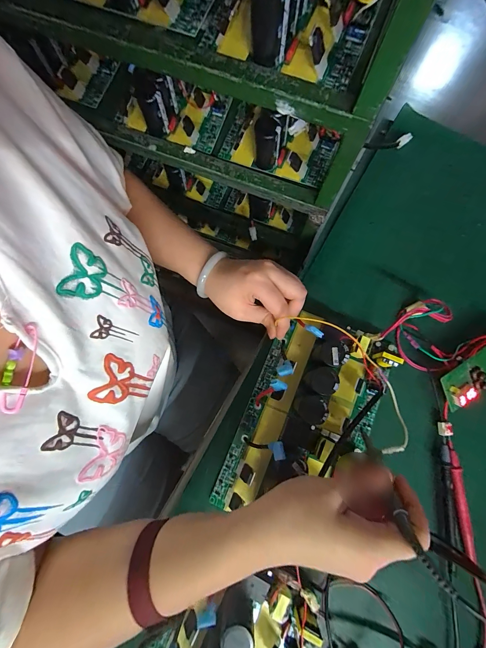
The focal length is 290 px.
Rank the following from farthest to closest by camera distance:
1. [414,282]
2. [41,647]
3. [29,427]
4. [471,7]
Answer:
[471,7] > [414,282] > [41,647] > [29,427]

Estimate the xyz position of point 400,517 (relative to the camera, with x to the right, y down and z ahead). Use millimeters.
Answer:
(114, 140, 210)

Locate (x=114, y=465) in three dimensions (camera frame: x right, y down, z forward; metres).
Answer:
(-0.114, 0.125, 0.256)

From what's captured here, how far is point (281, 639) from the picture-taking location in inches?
11.19

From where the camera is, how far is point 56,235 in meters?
0.201

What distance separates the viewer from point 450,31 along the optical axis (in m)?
1.501

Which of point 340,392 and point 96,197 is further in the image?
point 340,392

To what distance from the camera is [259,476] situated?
1.032 ft

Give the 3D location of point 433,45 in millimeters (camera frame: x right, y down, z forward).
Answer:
(1007, -1471, 1543)

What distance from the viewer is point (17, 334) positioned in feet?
0.608

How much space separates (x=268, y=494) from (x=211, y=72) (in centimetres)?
35.4

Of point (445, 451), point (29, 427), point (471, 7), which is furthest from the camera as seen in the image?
point (471, 7)

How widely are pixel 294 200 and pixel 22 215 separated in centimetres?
28.2

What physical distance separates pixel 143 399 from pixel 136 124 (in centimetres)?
35.6

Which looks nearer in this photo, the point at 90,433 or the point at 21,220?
the point at 21,220

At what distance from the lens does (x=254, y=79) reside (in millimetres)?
250

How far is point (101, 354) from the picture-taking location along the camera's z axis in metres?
0.236

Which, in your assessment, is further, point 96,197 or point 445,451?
point 445,451

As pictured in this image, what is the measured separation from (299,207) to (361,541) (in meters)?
0.341

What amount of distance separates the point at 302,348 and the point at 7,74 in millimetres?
334

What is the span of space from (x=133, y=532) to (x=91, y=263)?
0.795 feet

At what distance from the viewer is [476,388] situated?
32.2 centimetres

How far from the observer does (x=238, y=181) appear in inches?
14.50
